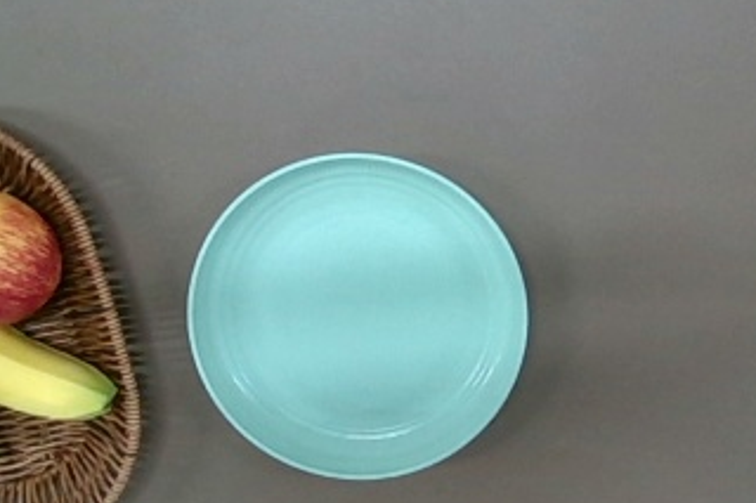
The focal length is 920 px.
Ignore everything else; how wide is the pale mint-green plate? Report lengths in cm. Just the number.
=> 19.9
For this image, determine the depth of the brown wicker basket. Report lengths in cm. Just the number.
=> 56.5
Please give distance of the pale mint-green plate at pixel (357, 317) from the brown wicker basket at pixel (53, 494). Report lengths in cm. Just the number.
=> 22.1
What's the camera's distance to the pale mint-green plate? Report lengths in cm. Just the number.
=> 55.5
